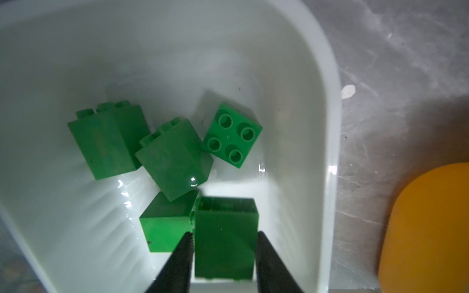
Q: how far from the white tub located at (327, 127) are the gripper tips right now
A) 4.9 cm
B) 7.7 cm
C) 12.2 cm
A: B
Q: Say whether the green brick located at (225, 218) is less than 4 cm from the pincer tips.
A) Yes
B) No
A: A
